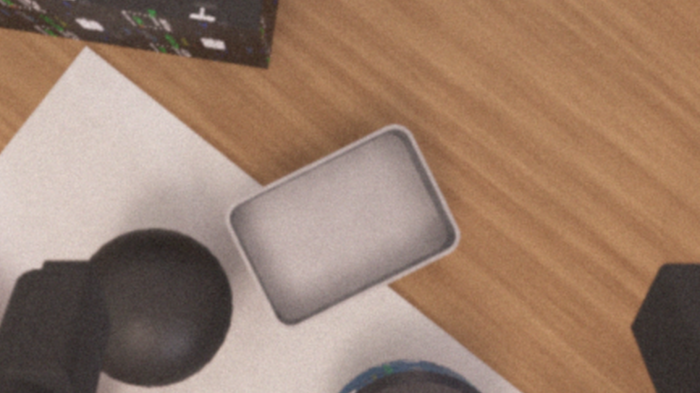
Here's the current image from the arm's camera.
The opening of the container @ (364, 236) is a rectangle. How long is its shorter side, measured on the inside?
around 0.058 meters
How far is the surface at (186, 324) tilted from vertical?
around 55 deg
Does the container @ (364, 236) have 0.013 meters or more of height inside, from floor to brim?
yes
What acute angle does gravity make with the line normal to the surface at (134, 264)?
around 36 deg
